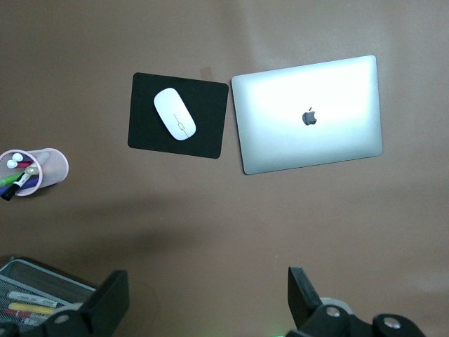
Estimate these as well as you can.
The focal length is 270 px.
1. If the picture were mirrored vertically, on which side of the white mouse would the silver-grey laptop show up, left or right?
right
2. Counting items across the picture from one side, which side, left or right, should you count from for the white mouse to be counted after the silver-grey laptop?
right
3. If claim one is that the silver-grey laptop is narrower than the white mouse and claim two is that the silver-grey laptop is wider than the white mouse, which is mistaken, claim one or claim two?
claim one
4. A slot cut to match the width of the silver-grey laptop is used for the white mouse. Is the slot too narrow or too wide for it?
too wide
